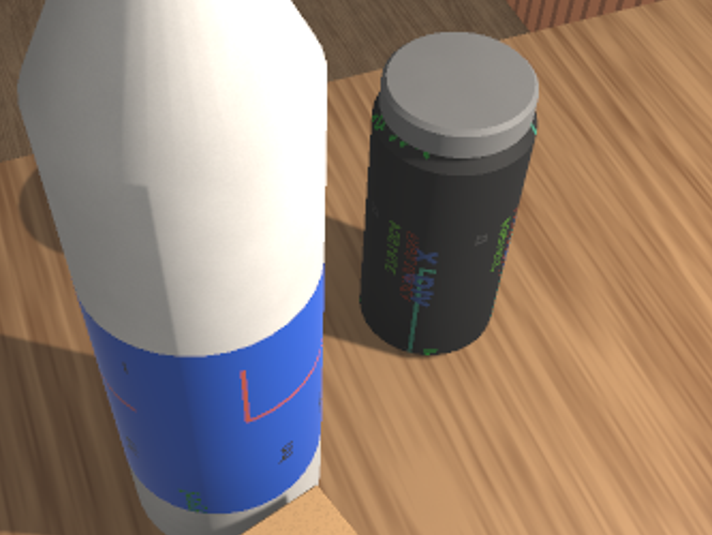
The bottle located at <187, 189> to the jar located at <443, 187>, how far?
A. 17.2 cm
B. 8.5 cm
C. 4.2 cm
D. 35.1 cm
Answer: A
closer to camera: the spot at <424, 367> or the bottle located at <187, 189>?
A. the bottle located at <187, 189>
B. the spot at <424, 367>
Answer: A
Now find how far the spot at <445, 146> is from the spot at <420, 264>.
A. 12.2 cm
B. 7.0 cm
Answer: B
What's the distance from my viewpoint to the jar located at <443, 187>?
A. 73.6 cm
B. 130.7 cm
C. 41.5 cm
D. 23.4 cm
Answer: C
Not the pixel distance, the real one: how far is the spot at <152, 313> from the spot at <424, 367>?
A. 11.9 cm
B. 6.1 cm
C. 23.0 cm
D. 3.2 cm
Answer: C
